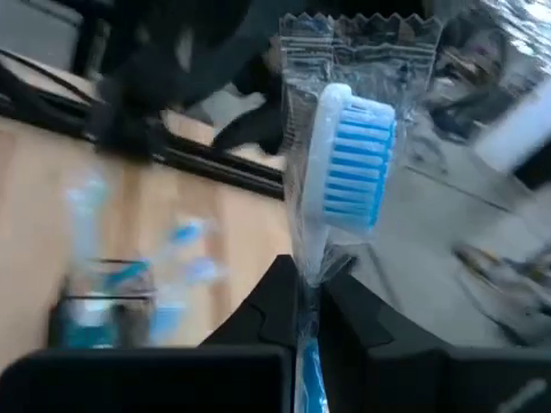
Seen from the camera, of the wrapped blue toothbrush near (352, 155) and pixel (498, 228) the further one is pixel (498, 228).
Out of pixel (266, 311) and pixel (124, 103), the one further from the camera is pixel (124, 103).
Pixel (517, 132) sits 13.6 ft from the camera.
When pixel (411, 225) and pixel (118, 99) are compared by camera distance, the farther is pixel (411, 225).
